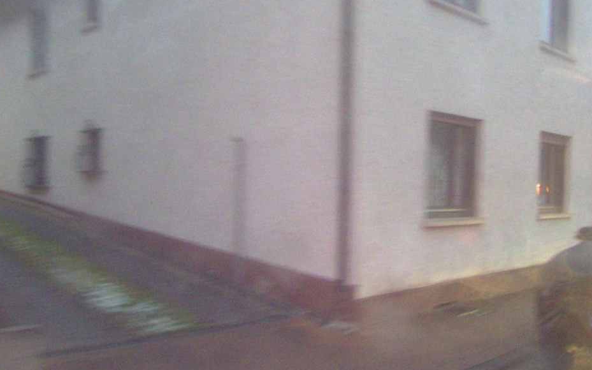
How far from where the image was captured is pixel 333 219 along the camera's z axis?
7.32 m

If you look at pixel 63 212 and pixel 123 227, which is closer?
pixel 123 227

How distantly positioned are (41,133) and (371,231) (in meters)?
8.81

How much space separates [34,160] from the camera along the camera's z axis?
1354 cm

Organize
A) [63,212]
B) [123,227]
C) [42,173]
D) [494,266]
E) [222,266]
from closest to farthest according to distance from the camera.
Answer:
[222,266] → [494,266] → [123,227] → [63,212] → [42,173]

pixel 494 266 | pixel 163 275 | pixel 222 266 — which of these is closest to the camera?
pixel 163 275

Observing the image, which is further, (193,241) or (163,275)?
(193,241)

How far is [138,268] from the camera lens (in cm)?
822

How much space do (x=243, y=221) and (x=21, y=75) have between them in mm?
8374

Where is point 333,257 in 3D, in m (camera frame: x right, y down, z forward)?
(0.41, 0.80, 7.31)

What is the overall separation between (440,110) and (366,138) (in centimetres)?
180

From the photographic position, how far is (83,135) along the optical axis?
11.7 metres

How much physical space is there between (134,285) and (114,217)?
3800 millimetres

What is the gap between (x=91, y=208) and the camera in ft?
37.8

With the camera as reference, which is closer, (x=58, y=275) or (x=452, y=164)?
(x=58, y=275)

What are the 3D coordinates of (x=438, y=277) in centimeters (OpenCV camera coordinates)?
(180, 114, 839)

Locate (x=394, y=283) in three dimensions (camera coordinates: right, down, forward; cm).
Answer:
(112, 110, 752)

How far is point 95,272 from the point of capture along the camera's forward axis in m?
7.68

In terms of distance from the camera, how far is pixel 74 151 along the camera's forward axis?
1202 cm

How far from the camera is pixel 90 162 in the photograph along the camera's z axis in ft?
38.4

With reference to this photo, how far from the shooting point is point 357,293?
7.06 meters

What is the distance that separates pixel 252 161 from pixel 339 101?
1.60m

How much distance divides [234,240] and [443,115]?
3154 millimetres
